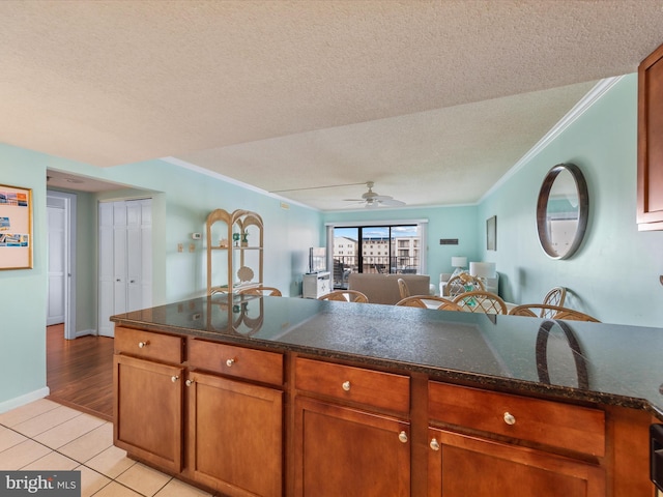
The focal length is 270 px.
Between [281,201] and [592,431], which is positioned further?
[281,201]

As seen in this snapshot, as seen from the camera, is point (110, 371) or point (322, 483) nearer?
point (322, 483)

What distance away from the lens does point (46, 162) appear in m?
2.37

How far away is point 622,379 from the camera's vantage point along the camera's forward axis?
0.78 metres

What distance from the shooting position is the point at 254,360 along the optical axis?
117 centimetres

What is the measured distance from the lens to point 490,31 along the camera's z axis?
102 centimetres

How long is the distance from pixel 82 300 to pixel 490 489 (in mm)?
5212

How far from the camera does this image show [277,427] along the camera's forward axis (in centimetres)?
114

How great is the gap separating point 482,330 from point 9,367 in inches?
138

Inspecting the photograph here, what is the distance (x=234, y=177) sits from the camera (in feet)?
13.8

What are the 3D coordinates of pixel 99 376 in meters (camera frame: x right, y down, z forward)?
(-2.36, 1.30, 2.76)

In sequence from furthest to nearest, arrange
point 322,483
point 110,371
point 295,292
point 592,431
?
point 295,292 → point 110,371 → point 322,483 → point 592,431

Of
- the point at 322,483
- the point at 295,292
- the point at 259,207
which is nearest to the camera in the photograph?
the point at 322,483

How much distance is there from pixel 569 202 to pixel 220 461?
10.1ft

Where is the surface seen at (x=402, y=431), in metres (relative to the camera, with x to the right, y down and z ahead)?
(0.25, 0.63, 0.94)

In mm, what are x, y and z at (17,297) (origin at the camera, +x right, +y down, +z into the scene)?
(-2607, 408, 2246)

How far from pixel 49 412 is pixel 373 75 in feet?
11.0

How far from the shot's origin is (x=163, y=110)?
161 centimetres

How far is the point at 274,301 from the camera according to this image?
198 cm

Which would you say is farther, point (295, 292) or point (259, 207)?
point (295, 292)

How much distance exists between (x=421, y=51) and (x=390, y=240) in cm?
668

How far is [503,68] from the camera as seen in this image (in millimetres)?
1229

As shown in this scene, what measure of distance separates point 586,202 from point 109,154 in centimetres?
391
